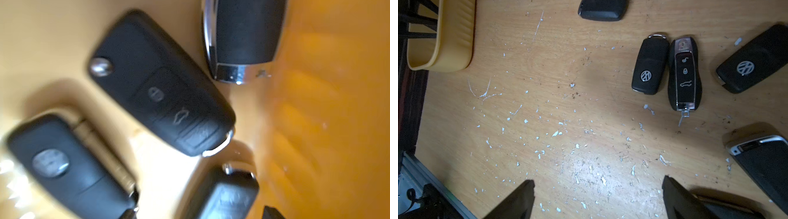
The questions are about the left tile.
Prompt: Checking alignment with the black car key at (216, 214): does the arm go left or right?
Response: right

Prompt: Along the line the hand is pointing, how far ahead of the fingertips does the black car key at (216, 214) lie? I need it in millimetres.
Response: 16 millimetres

